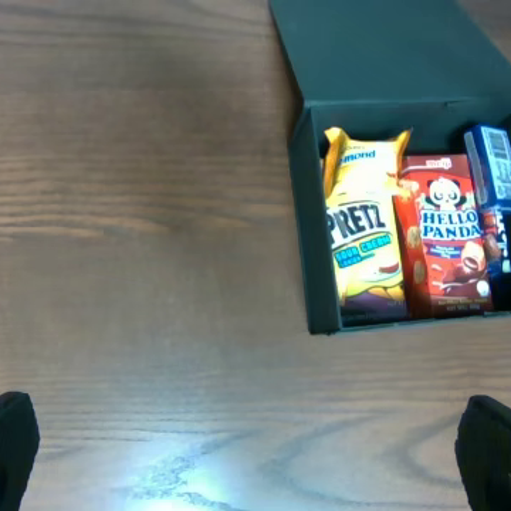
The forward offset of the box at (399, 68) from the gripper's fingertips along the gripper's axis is 364 millimeters.
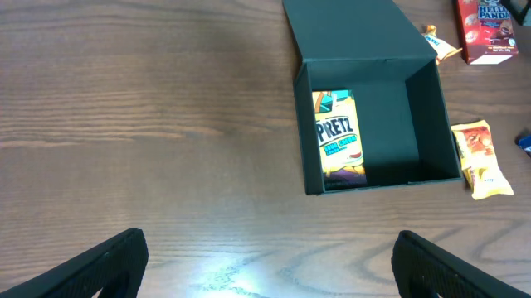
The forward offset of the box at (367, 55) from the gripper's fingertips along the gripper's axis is 331 millimeters.
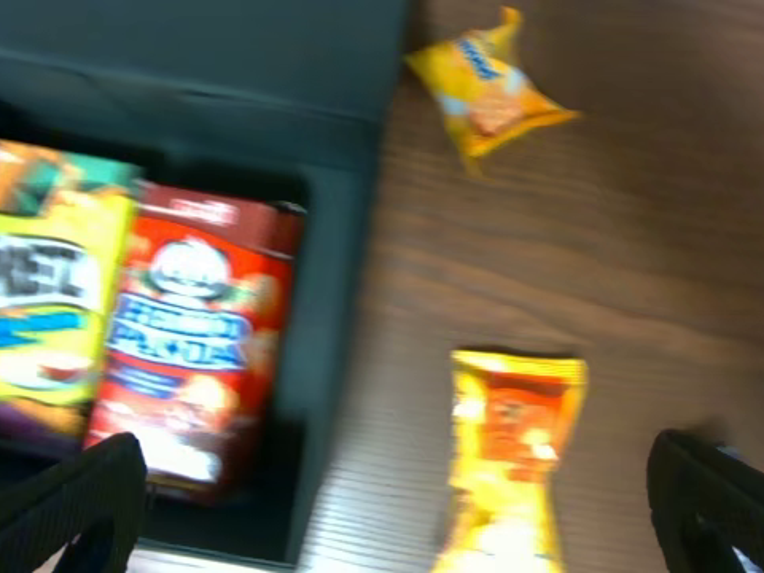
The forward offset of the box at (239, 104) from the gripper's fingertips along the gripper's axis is 144 millimeters.
